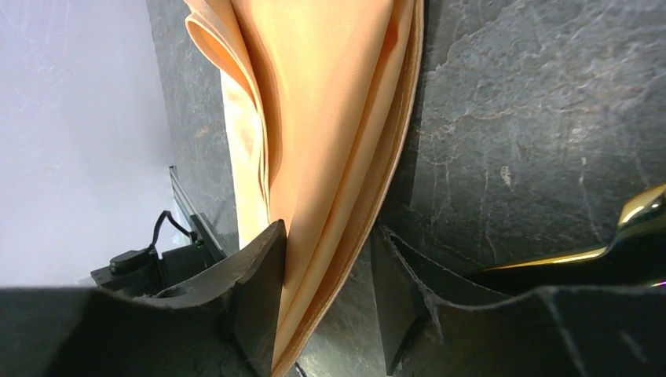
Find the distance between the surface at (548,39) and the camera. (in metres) Maybe 0.083 metres.
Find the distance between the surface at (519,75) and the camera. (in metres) Maybe 0.091 metres.
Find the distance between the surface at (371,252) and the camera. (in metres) Maybe 0.161 metres.
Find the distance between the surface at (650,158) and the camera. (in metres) Maybe 0.072 metres.
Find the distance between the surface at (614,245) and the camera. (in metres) Maybe 0.081 metres.
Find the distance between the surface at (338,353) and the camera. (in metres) Maybe 0.222 metres.
